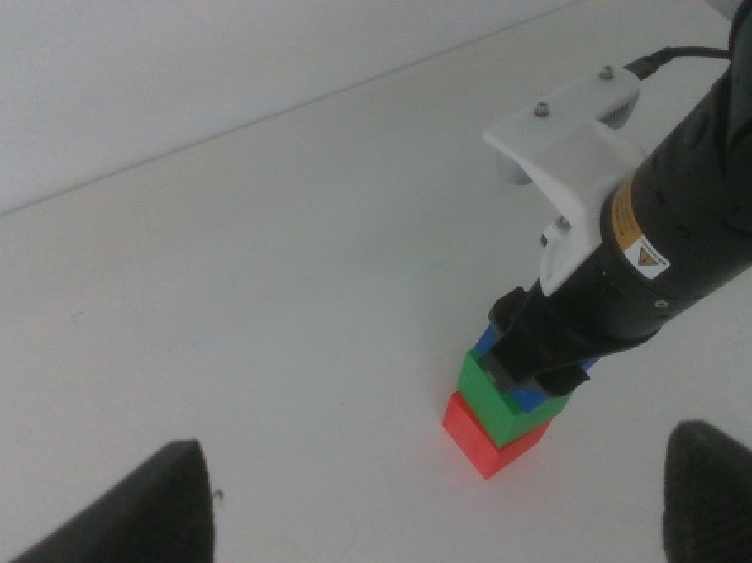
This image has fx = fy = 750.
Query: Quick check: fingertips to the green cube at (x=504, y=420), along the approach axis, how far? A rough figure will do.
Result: I'd say 28 centimeters.
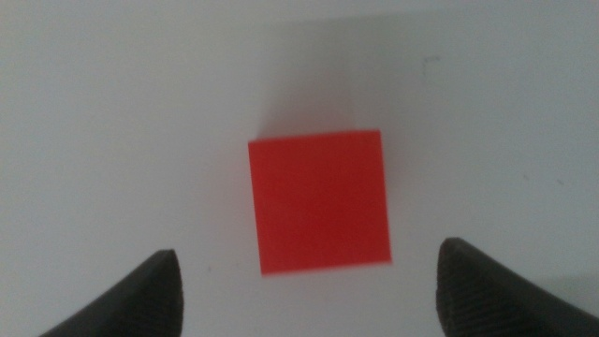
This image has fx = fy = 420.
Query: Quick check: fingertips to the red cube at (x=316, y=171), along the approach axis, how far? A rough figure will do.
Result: I'd say 5 centimeters.
